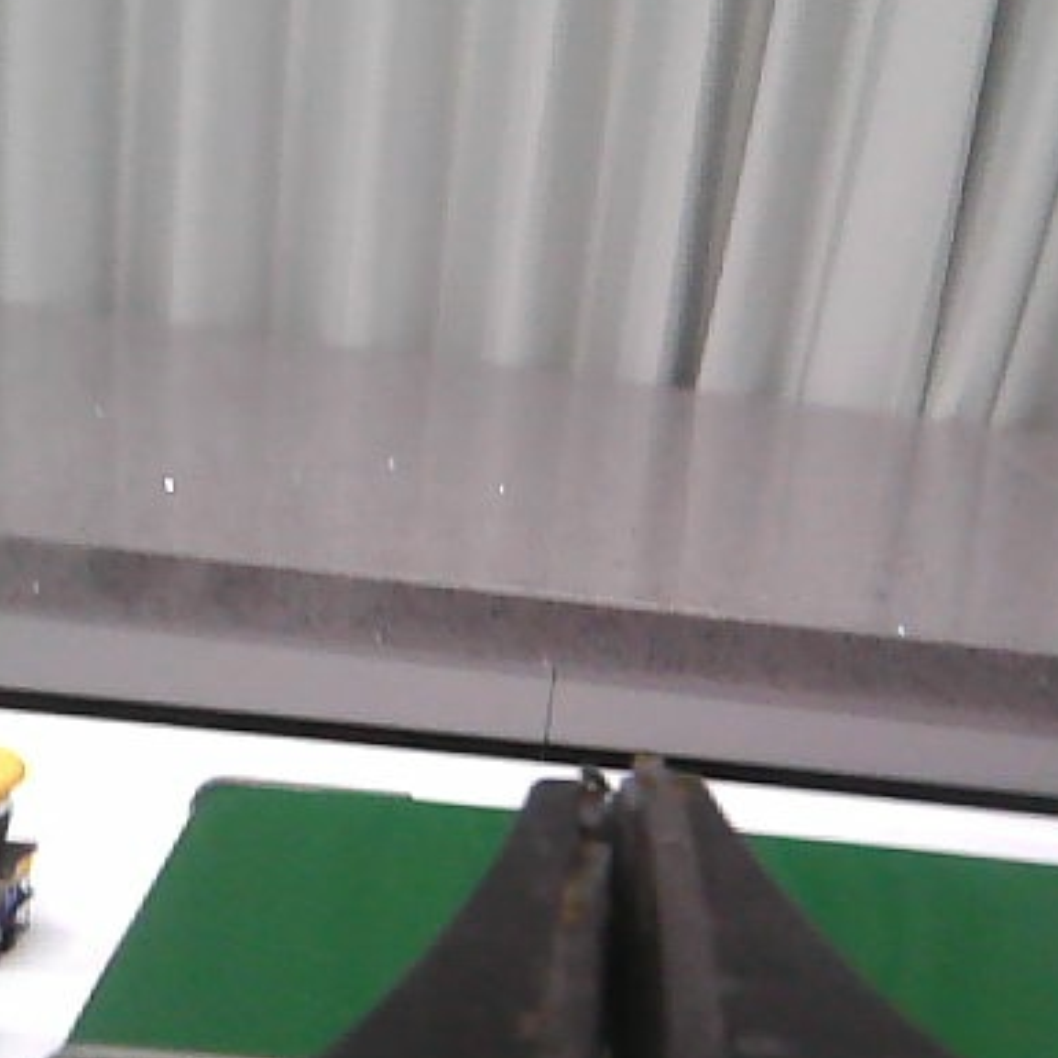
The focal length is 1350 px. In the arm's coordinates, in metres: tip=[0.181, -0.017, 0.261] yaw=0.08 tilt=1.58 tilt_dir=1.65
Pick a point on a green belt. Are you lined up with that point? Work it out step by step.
Green belt: at (1053, 974)
Going straight down, the gripper lands: below the image
Gap right in the image ≈ 0.183 m
Gap up in the image ≈ 0.280 m
Image right, in the arm's axes = (cos(yaw), sin(yaw)) = (cos(0.08), sin(0.08)) = (0.997, 0.080)
Image up, in the arm's axes = (-sin(yaw), cos(yaw)) = (-0.080, 0.997)
Move = gap right × image right + gap up × image up = 0.183 × (0.997, 0.080) + 0.280 × (-0.080, 0.997) = (0.160, 0.294) m
New position = tip + move = (0.181, -0.017) + (0.160, 0.294) = (0.341, 0.277) m
Length of the move = √(0.160² + 0.294²) = 0.335 m
Lined up (within 0.02 m)? 0.335 ≥ 0.02, so no
